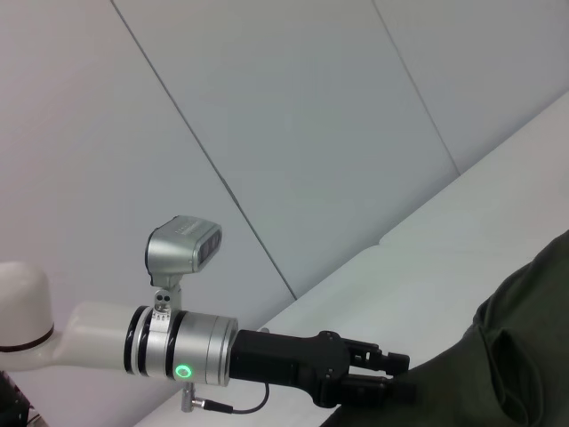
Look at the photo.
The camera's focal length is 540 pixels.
Can you measure the spot at pixel [108, 216] to the shirt seen at [524, 357]? Tell me briefly. Answer: 57.4 cm or so.
Can you measure the spot at pixel [229, 202] to the spot at pixel [115, 351]? Tell me briefly. Answer: 41.9 cm or so.
Can you measure the spot at pixel [151, 28] to the spot at pixel [41, 38]? Tell me briefly. Answer: 14.8 cm or so.
Can you measure the spot at pixel [341, 117] to the spot at pixel [131, 323]? Tell me briefly. Answer: 55.8 cm or so.
Please report the distance between the lens and the spot at pixel [108, 216]. Tell me briefly. Answer: About 77.7 cm from the camera.
